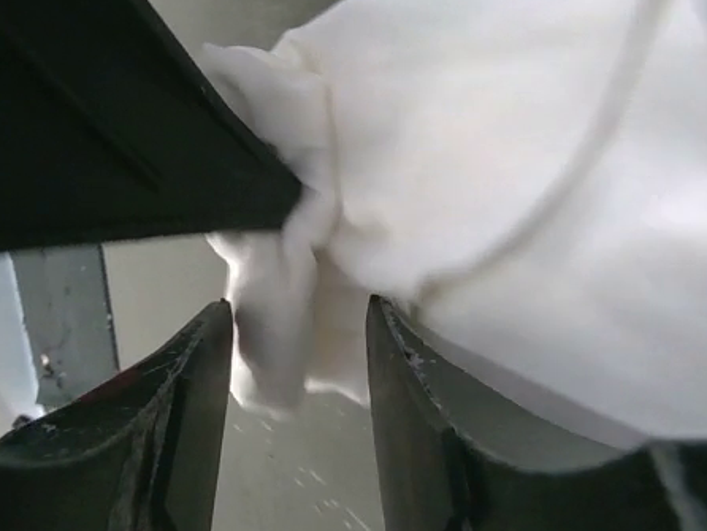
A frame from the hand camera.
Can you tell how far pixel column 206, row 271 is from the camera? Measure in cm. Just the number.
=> 21.8
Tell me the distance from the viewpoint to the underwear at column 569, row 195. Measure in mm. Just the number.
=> 118
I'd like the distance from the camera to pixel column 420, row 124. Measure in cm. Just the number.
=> 13.6
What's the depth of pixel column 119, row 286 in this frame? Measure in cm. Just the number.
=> 27.3
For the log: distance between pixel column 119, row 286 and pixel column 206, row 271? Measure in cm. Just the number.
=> 7.7
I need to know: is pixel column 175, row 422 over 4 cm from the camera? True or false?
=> true
